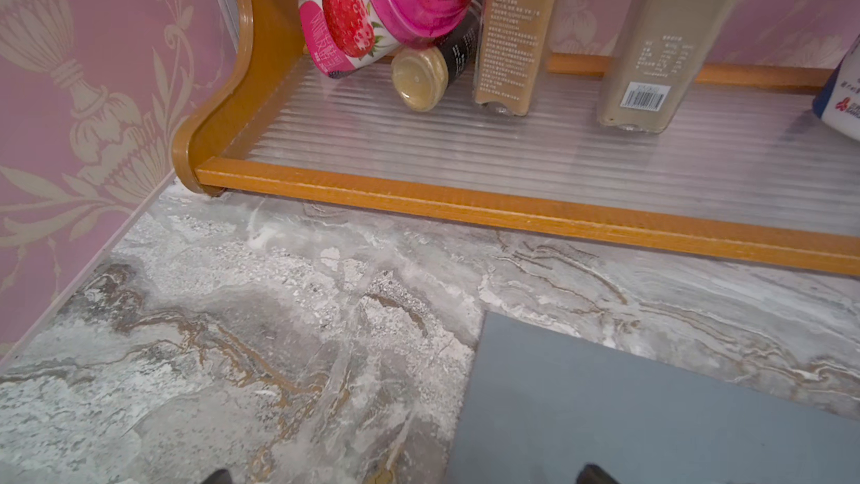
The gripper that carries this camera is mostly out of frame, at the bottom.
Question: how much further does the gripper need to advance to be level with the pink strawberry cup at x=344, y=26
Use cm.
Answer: approx. 20.1 cm

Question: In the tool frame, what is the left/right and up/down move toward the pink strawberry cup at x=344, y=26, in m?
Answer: 0.039 m left, then 0.124 m up

